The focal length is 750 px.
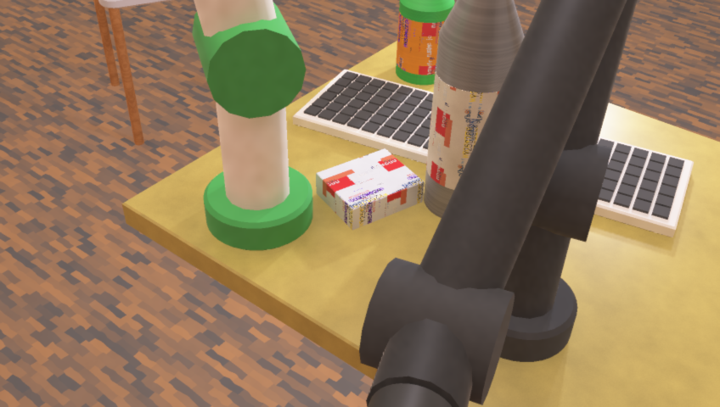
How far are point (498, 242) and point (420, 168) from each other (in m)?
0.378

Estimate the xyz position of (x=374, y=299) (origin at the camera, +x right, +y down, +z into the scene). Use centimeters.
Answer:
(0.8, 5.7, 44.6)

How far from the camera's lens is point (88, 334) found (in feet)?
5.469

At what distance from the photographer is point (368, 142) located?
33.59 inches

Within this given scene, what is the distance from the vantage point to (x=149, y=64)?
2641mm

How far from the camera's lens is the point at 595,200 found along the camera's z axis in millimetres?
514

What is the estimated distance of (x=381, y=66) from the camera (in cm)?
101.0

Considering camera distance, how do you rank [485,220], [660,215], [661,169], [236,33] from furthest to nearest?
[661,169]
[660,215]
[236,33]
[485,220]

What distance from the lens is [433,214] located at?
2.513 feet

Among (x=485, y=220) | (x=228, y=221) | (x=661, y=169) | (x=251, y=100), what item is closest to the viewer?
(x=485, y=220)

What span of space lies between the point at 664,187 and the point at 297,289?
0.398 meters

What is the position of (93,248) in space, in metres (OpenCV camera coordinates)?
(-0.666, 0.114, 1.886)

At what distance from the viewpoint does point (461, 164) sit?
713 mm

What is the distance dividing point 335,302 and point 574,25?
1.030ft

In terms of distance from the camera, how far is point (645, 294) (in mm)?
683

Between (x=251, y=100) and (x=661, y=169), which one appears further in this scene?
(x=661, y=169)

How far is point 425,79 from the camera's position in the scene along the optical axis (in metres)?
0.967

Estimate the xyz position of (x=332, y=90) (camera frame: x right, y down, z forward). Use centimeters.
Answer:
(-3.4, -13.9, 92.4)

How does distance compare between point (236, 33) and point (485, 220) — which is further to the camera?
point (236, 33)

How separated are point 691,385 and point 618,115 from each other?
0.412 metres

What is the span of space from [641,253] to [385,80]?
38.5 centimetres

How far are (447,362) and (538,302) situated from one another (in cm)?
21.1
